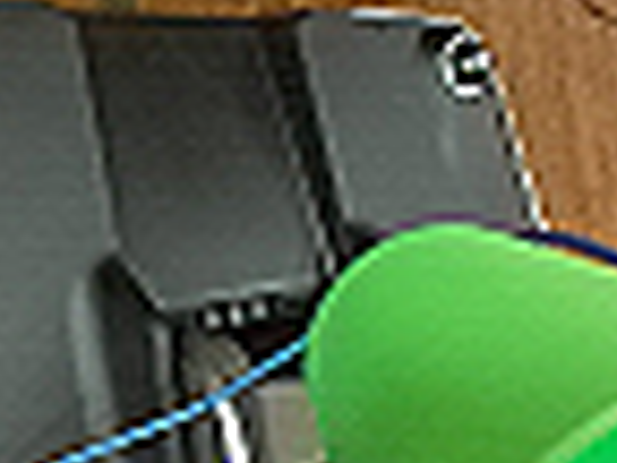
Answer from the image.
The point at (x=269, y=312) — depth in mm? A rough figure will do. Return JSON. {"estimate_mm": 579}
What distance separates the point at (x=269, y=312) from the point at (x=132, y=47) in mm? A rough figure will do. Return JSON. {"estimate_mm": 226}
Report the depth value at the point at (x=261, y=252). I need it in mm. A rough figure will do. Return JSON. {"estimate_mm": 583}
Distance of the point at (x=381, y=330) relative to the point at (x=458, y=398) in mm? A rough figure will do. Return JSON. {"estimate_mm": 29}
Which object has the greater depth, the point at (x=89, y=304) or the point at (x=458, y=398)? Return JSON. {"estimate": "point at (x=89, y=304)"}
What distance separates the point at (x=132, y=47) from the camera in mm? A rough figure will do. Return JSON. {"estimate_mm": 577}
